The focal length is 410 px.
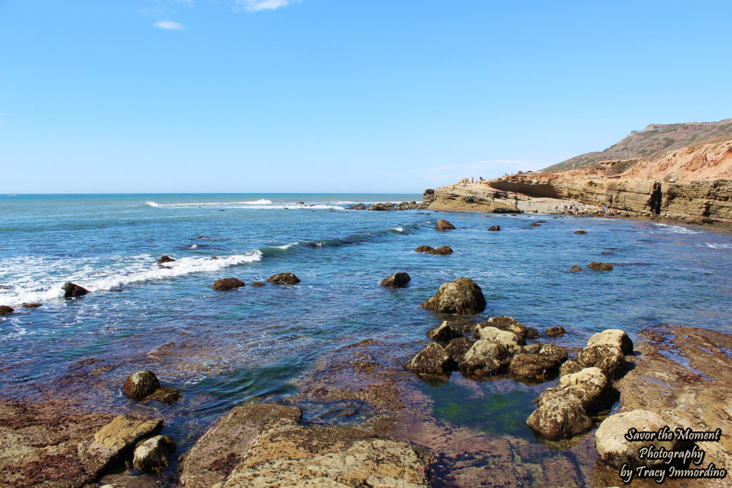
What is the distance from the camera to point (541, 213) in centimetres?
6153

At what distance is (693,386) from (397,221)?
45.5 m

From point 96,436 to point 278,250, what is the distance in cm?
2125

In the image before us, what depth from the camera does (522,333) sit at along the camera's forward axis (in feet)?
37.8

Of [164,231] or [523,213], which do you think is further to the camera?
[523,213]

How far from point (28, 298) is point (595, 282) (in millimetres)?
23253

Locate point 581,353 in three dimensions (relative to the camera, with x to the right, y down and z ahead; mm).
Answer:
(5140, 2609, 9727)

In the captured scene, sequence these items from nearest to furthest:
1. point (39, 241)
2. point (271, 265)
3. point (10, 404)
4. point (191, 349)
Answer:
point (10, 404) < point (191, 349) < point (271, 265) < point (39, 241)

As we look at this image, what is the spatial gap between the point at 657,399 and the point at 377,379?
563 cm

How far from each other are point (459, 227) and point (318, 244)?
20043 mm

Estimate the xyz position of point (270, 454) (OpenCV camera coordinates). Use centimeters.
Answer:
(-136, 301, 581)

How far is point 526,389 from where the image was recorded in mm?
8766

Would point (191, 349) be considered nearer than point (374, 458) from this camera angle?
No

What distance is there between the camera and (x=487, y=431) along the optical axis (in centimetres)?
717

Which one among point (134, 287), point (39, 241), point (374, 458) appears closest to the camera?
point (374, 458)

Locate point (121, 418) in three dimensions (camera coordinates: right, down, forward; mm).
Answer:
(-4195, 2997, 7008)

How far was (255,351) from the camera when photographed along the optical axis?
35.0 ft

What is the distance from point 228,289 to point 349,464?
1301cm

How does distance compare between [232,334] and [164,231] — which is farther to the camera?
[164,231]

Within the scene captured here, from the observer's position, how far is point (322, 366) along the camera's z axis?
989cm

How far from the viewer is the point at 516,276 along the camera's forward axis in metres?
20.0

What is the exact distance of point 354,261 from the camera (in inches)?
976

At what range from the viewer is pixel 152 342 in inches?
444
